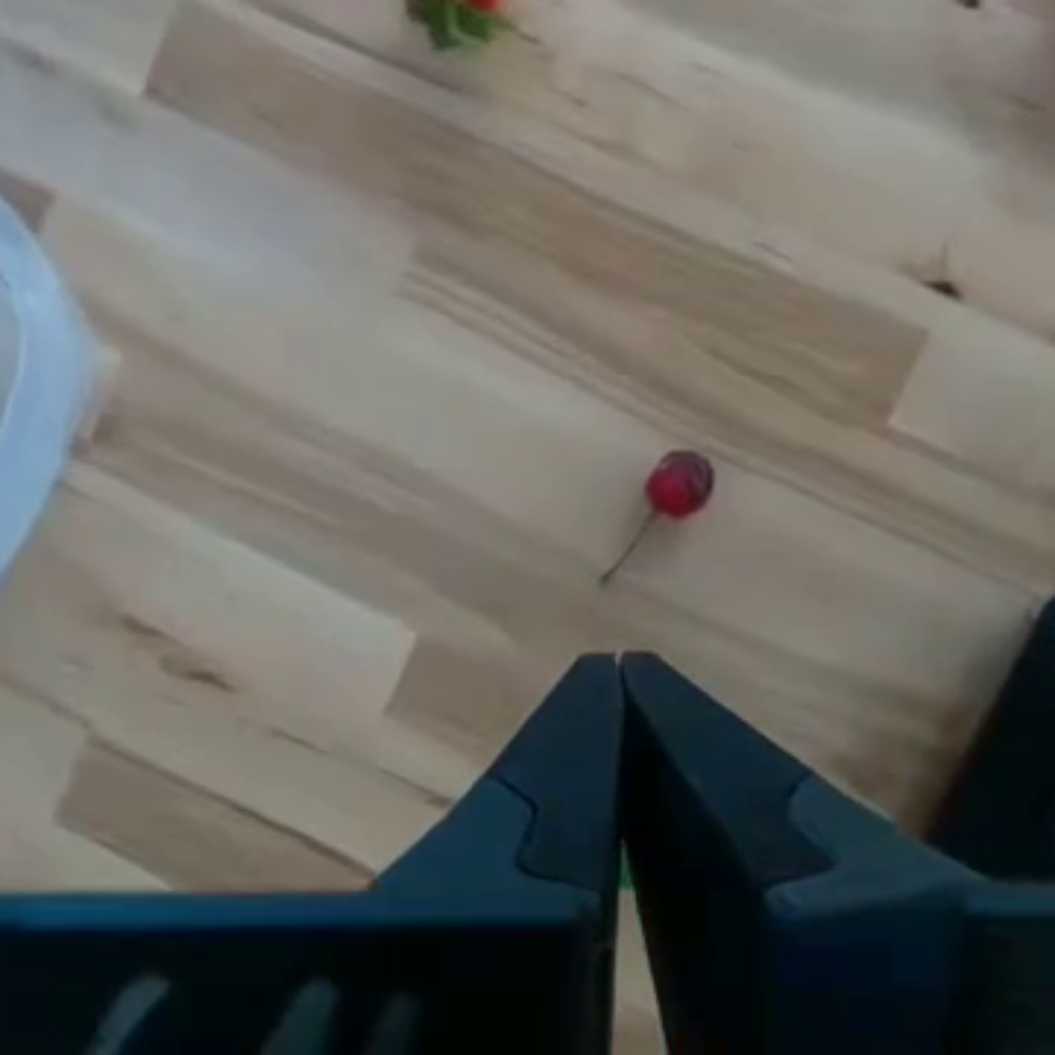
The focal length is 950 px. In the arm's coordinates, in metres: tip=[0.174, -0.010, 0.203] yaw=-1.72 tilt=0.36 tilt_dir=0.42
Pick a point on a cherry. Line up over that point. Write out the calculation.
Cherry: at (675, 487)
Spot straight below the gripper: (693, 551)
Error right in the picture ~ -0.005 m
Error up in the picture ~ 0.021 m
Picture right, in the arm's axes = (cos(yaw), sin(yaw)) = (cos(-1.72), sin(-1.72)) = (-0.149, -0.989)
Picture up, in the arm's axes = (-sin(yaw), cos(yaw)) = (0.989, -0.149)
Move = error right * picture right + error up * picture up = -0.005 * (-0.149, -0.989) + 0.021 * (0.989, -0.149) = (0.022, 0.002) m
Goal = tip + move = (0.174, -0.010) + (0.022, 0.002) = (0.196, -0.008) m
Length of the move = sqrt(0.022**2 + 0.002**2) = 0.022 m
Lined up before moving (within 0.02 m)? 0.022 >= 0.02, so no
